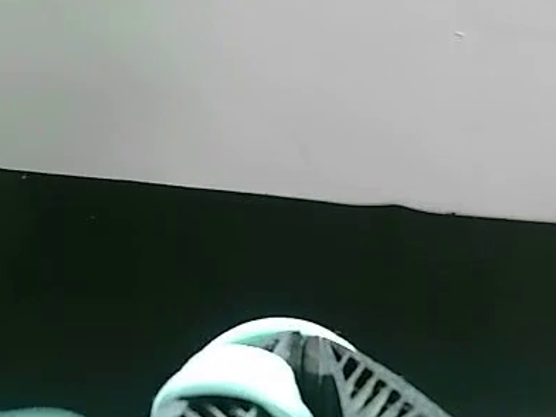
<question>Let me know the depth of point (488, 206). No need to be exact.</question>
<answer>~50 centimetres</answer>
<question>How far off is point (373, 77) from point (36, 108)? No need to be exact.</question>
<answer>~22 centimetres</answer>
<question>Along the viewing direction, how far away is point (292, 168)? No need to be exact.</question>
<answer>~46 centimetres</answer>
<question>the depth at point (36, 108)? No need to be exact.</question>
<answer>~43 centimetres</answer>
